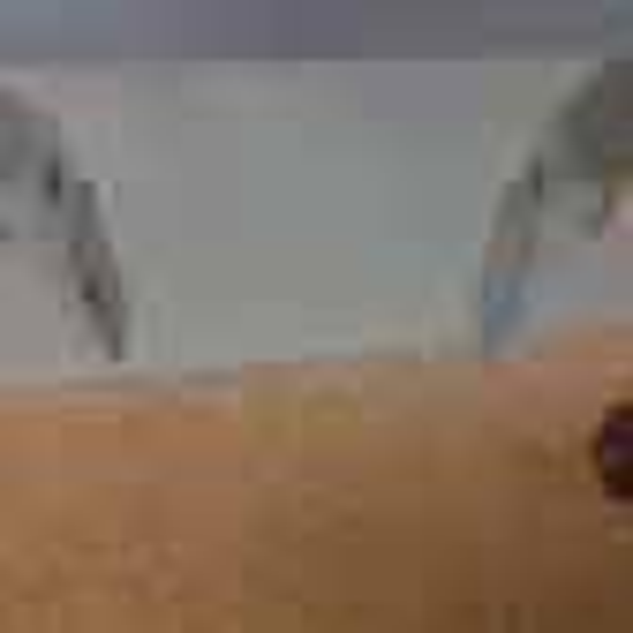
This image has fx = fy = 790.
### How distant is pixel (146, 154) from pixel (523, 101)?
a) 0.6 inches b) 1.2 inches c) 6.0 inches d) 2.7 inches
c

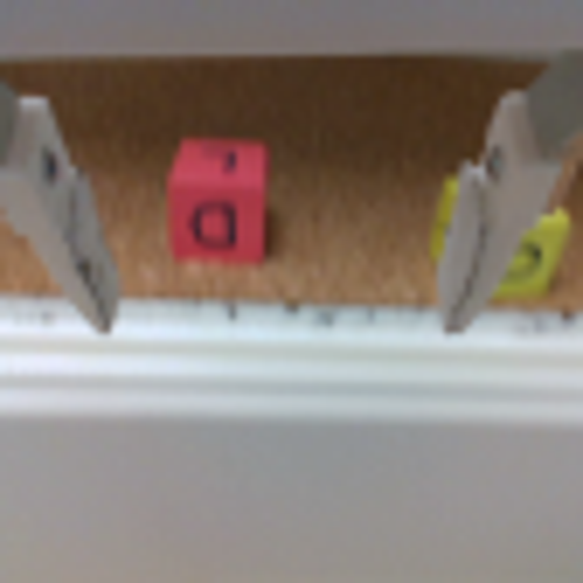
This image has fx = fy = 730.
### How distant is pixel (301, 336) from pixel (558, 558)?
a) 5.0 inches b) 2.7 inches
a

